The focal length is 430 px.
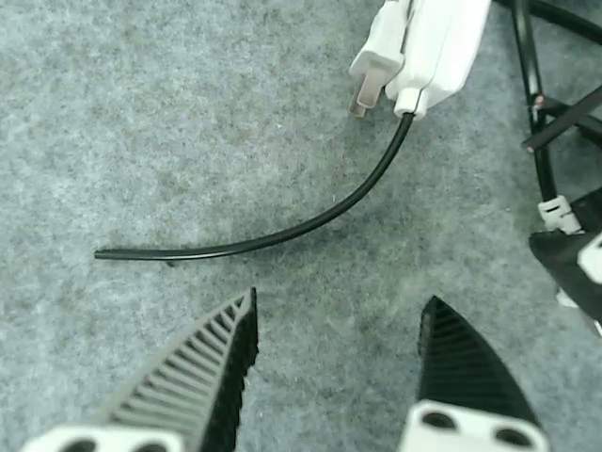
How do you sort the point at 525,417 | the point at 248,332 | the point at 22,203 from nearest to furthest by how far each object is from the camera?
the point at 525,417
the point at 248,332
the point at 22,203

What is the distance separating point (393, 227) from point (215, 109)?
2.62 inches

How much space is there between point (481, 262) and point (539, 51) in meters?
0.07

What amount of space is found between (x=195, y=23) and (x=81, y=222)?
2.76 inches

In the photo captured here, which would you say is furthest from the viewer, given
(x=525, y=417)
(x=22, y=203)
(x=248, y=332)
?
(x=22, y=203)

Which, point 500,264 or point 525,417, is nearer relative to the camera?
point 525,417

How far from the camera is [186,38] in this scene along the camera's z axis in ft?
0.43

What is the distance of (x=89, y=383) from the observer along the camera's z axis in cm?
12.7

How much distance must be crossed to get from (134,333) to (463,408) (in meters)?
0.09

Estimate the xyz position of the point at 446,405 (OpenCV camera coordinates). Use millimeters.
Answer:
(28, 33, 77)

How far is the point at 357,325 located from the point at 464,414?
0.06 metres

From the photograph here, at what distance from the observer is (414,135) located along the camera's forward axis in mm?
137

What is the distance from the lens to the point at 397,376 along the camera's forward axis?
0.13 metres

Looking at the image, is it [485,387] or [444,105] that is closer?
[485,387]

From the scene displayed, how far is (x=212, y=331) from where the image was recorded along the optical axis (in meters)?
0.10

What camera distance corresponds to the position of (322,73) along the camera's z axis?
0.14 metres

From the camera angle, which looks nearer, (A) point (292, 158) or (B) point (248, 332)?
(B) point (248, 332)

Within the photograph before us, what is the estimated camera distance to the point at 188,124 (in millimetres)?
131

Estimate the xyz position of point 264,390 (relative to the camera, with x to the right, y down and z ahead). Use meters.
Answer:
(-0.008, 0.052, 0.131)

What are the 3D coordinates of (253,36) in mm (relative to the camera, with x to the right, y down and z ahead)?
(-12, -58, 134)

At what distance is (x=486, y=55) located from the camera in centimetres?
14.1

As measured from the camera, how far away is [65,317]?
0.419ft

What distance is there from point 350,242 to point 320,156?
0.094 feet
